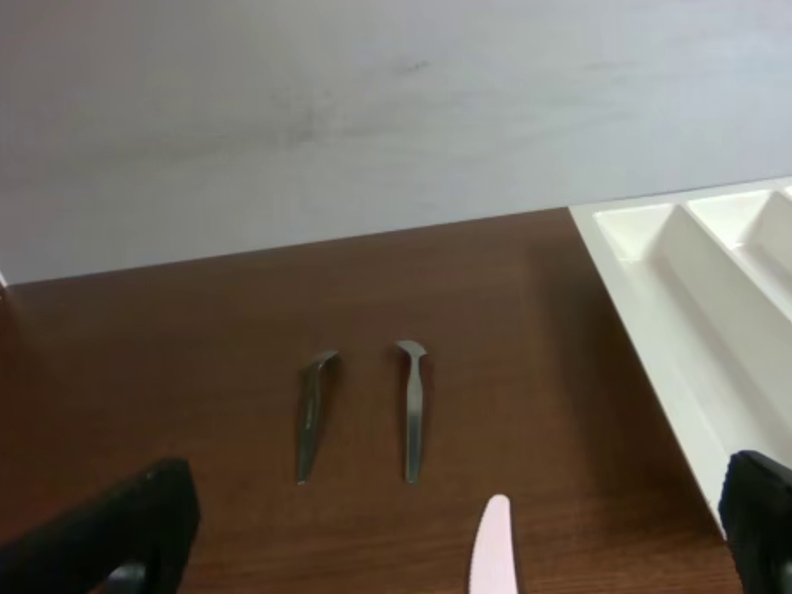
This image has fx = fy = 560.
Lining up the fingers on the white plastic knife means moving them 15 millimetres to the right and 162 millimetres down.
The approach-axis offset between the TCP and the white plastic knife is 112 millimetres.
